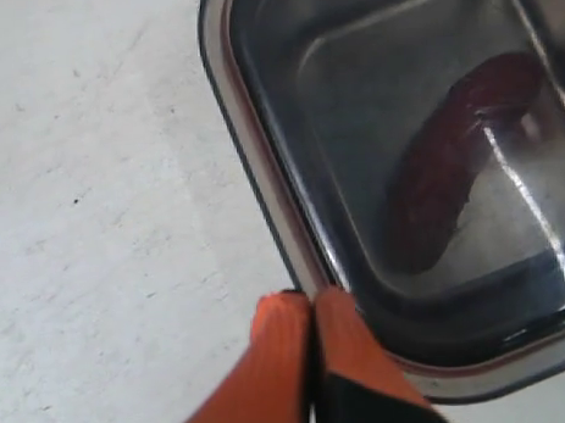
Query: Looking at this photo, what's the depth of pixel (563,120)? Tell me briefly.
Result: The depth is 9.1 in.
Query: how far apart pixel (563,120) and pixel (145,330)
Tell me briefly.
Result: Around 7.2 in.
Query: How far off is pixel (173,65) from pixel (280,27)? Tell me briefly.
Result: Straight line: 1.9 in.
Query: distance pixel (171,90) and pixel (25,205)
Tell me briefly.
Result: Close to 3.0 in.
